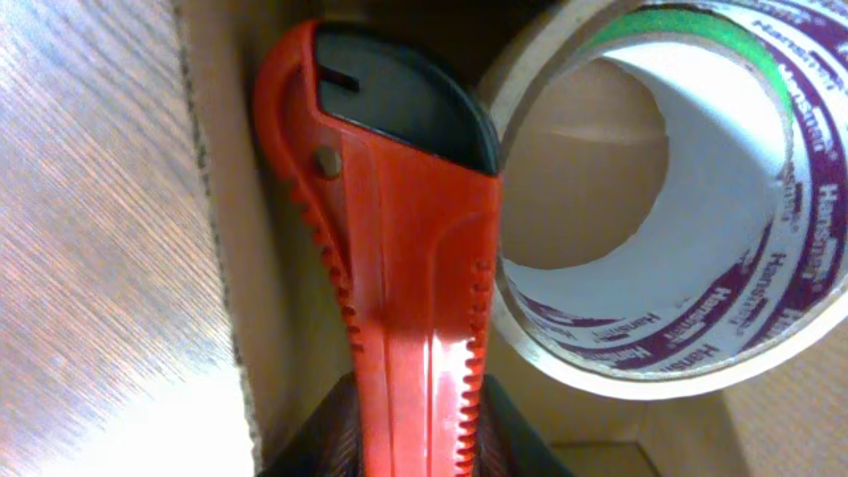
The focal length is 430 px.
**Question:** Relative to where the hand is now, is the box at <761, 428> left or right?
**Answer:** right

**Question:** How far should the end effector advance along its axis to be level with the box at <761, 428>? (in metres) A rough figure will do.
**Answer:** ~0.07 metres

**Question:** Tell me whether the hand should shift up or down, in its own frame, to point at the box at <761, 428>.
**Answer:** down

